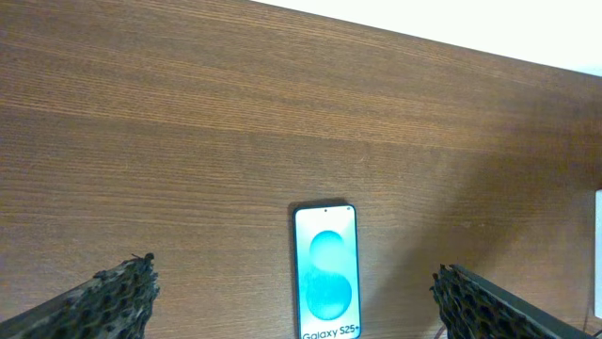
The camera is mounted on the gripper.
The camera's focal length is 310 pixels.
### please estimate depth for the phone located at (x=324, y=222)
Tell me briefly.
About 34.9 centimetres.

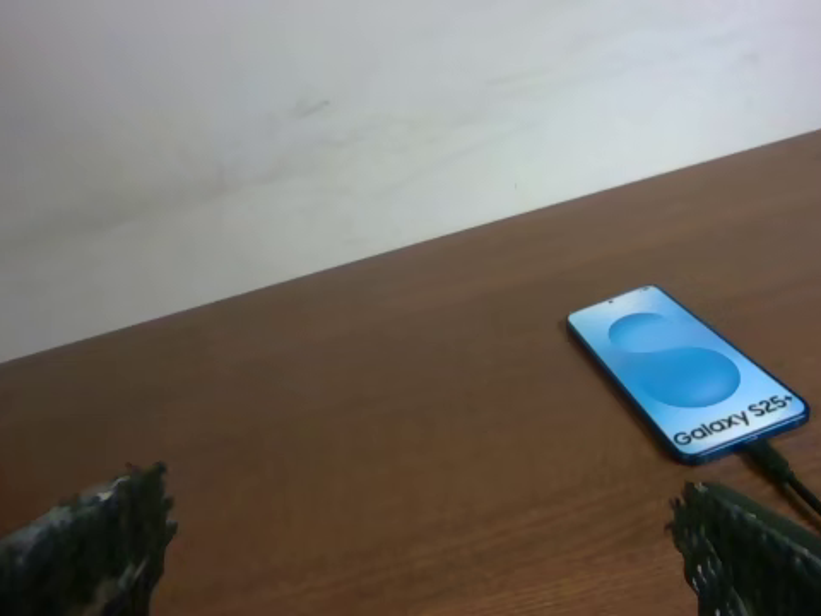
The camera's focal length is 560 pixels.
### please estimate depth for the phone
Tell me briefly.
About 31.1 centimetres.

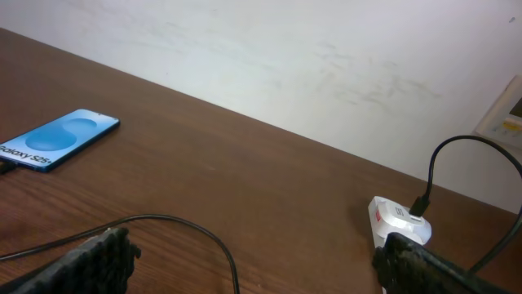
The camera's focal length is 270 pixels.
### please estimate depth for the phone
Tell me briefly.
About 34.1 centimetres.

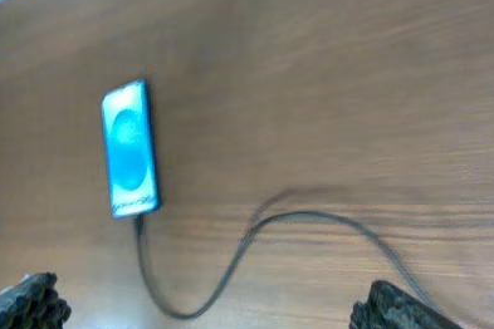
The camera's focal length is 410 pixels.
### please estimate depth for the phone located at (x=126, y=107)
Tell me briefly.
About 51.1 centimetres.

